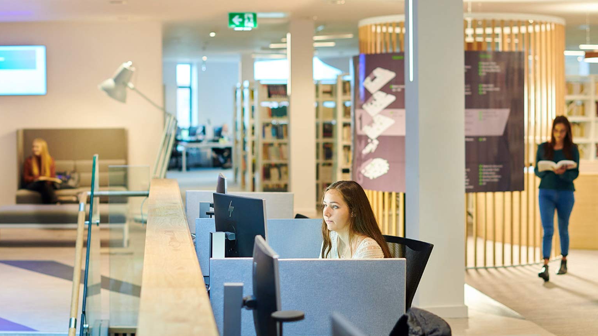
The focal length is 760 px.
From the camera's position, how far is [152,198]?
4.75 meters

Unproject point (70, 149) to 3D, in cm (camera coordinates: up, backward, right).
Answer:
(28, -1144, -347)

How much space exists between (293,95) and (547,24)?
14.4ft

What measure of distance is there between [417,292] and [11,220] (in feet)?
18.0

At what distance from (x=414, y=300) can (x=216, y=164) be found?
51.6 feet

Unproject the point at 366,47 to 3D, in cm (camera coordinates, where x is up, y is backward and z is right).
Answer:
(128, -804, 71)

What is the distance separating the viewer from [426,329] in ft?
7.34

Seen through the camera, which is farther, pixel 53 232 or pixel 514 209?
pixel 53 232

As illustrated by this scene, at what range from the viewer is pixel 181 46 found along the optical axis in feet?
52.2

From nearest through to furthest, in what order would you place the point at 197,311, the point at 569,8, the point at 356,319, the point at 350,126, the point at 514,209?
the point at 197,311, the point at 356,319, the point at 514,209, the point at 569,8, the point at 350,126

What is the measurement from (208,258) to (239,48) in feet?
42.9

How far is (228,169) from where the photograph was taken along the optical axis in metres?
20.9

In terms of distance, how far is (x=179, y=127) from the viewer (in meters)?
22.1

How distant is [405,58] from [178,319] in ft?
13.6

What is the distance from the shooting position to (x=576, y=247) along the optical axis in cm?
860

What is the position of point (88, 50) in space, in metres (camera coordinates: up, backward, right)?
(1.81, -11.58, -3.22)

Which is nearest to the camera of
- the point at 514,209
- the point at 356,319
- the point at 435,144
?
the point at 356,319

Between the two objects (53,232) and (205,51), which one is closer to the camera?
(53,232)

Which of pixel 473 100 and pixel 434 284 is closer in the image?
pixel 434 284

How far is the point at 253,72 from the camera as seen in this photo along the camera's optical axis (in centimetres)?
1815

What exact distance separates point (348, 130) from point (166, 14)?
3.29 meters

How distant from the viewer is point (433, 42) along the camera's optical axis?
5.38 metres

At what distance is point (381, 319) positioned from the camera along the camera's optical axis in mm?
2775
